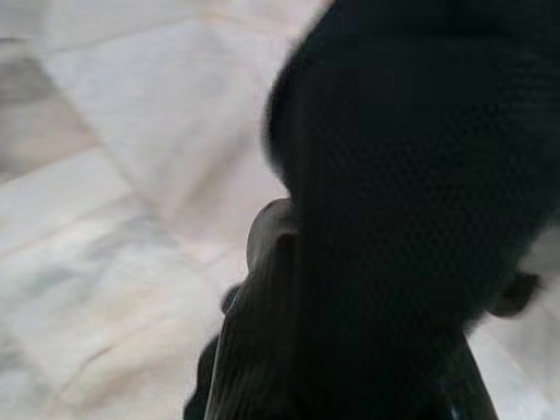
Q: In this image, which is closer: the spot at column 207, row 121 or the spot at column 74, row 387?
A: spot at column 74, row 387
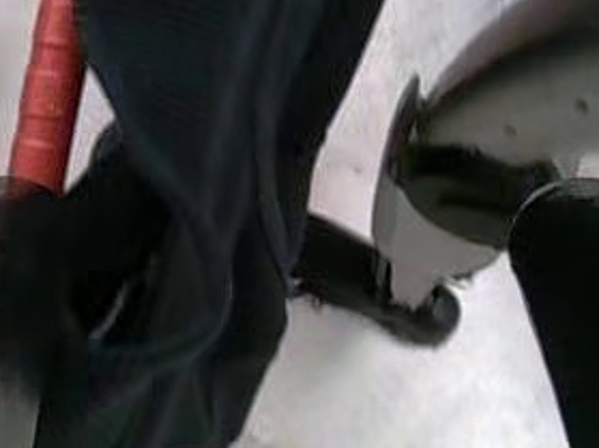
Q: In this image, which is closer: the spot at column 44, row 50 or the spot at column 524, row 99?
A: spot at column 44, row 50
